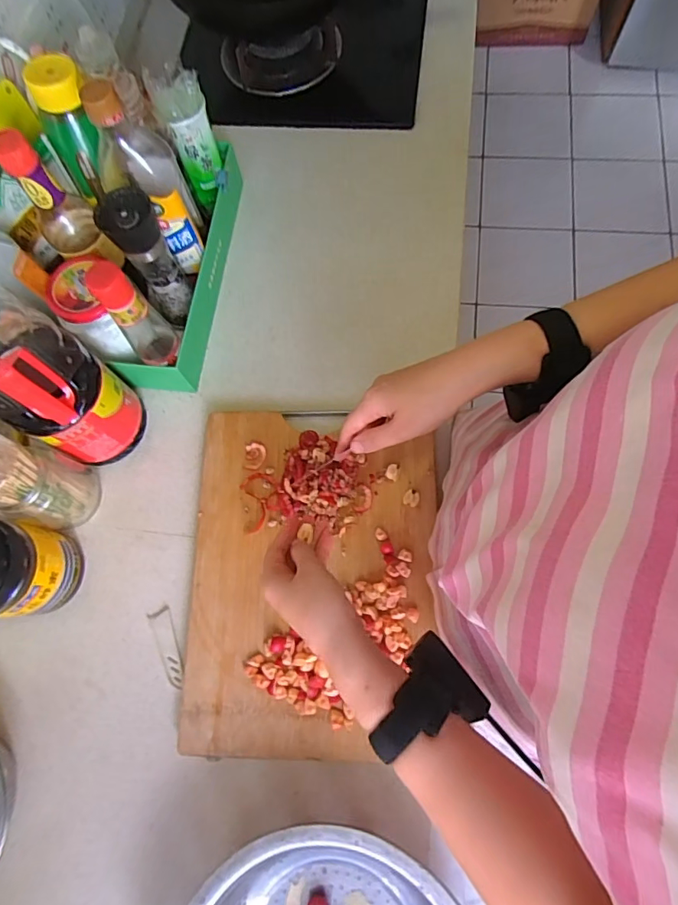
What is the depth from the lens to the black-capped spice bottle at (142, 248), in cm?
57.5
